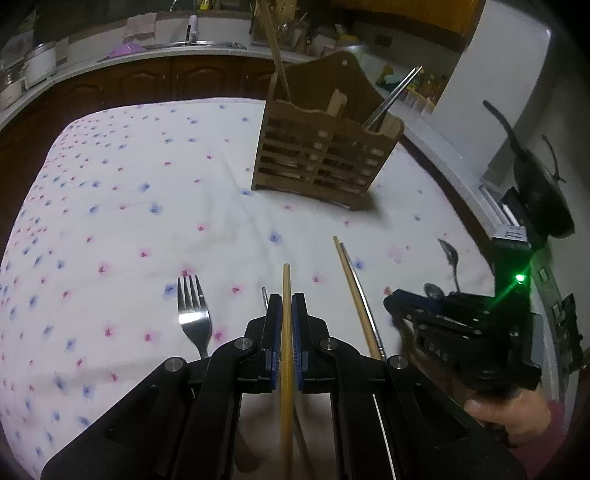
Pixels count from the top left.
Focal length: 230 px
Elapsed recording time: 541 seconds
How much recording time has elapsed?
541 seconds
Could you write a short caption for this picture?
Two black robotic grippers work over a kitchen table set with scattered utensils.
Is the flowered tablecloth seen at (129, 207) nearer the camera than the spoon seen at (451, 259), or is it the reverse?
The flowered tablecloth.
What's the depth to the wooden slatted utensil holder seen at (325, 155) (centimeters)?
23.3 cm.
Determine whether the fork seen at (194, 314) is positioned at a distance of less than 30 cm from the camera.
Yes.
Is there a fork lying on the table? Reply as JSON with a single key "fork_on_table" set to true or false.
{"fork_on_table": true}
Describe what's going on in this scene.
A table with a white cloth dotted in pink and blue stands in a kitchen, with a wooden basket-like holder at the far side and cutlery and sticks lying around. A black gripper reaches in from the bottom, while a hand at the right holds another black device with a glowing green light. Behind the table, a curved counter runs above dark wooden cabinets.
